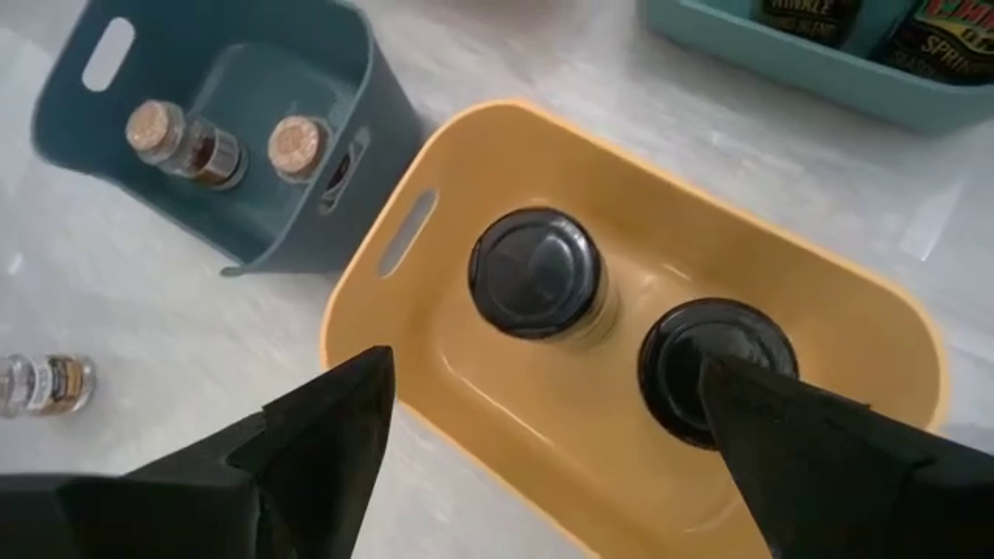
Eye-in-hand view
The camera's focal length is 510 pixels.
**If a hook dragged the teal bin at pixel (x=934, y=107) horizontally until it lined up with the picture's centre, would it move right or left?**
left

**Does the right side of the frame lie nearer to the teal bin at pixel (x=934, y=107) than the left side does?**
yes

